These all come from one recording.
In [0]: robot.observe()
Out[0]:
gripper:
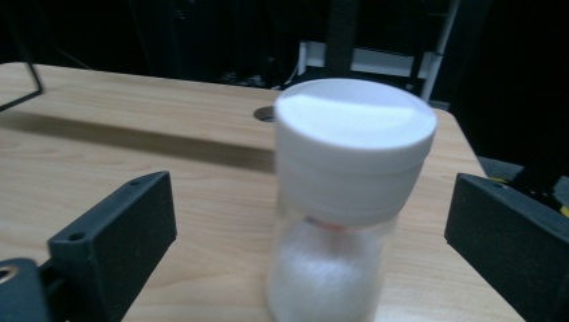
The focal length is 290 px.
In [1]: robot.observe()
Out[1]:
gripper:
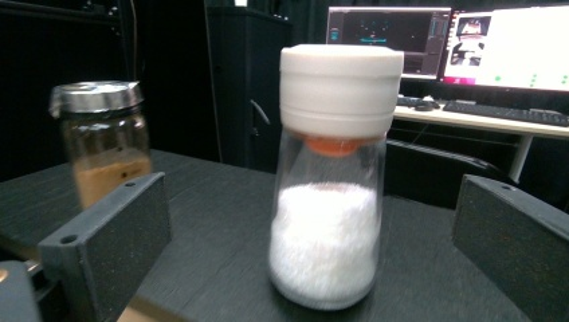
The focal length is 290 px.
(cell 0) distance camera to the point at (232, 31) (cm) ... 203.0
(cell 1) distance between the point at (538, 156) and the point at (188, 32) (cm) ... 194.1
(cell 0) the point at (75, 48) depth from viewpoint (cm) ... 135.5
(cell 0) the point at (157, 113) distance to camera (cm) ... 42.4
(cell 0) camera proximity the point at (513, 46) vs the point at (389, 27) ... point at (389, 27)
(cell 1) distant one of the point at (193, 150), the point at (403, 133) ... point at (403, 133)
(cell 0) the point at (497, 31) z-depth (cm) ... 81.4
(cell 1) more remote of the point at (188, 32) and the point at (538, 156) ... point at (538, 156)
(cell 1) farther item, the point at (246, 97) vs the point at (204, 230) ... point at (246, 97)
